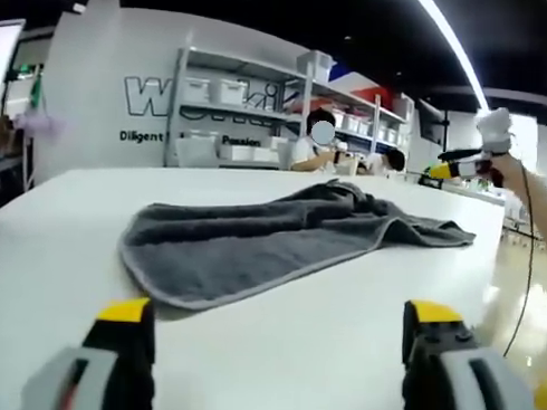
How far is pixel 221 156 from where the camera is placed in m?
2.63

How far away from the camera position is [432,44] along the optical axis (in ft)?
8.19

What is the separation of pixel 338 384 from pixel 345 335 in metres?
0.05

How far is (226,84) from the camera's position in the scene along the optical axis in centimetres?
201.7

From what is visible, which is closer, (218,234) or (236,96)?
(218,234)

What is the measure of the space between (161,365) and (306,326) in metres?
0.12

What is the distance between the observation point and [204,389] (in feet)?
0.36

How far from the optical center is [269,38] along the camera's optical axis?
9.164 feet

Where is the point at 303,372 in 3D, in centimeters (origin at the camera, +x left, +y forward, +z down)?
(-1.8, 13.0, 11.4)

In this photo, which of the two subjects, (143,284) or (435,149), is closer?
(143,284)

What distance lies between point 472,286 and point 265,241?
30.5cm

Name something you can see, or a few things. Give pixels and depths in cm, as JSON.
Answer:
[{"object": "grey towel", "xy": [272, 239], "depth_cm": 33.5}, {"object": "white table", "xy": [306, 375], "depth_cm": 12.7}]

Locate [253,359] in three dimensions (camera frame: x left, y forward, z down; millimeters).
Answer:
(16, 141, 109)

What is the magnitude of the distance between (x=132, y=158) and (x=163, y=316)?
8.685 feet

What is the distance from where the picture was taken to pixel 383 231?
1.168 ft

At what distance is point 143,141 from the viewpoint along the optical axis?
229.5 cm

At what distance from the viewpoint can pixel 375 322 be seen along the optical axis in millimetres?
181

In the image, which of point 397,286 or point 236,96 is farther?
point 236,96
